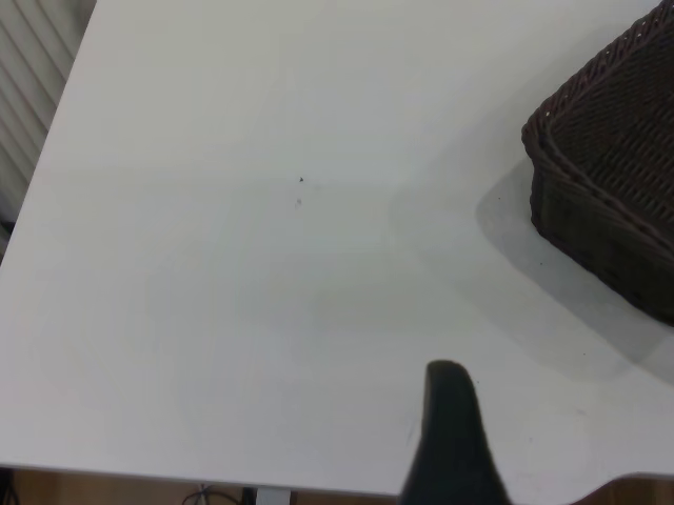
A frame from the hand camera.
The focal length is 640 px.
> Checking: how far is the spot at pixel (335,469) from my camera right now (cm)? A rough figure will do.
Roughly 41 cm
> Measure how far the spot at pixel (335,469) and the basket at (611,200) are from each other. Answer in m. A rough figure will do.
Roughly 0.23 m
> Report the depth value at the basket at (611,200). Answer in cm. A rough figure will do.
Roughly 38 cm
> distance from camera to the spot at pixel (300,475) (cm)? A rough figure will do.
Roughly 40 cm
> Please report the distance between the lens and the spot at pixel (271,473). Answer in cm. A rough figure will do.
Roughly 41 cm
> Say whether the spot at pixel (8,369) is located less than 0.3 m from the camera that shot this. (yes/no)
No
